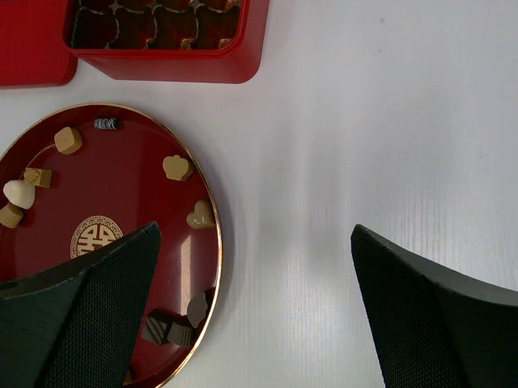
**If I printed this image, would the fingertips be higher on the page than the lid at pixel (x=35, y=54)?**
No.

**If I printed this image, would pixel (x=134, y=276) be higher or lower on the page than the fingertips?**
Pixel (x=134, y=276) is lower in the image.

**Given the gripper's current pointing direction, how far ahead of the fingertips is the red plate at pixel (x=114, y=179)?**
14.5 centimeters or so.

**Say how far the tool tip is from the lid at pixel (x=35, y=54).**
40.5 centimeters.

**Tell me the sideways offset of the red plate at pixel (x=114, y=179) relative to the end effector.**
For the red plate at pixel (x=114, y=179): 15.3 centimeters left.

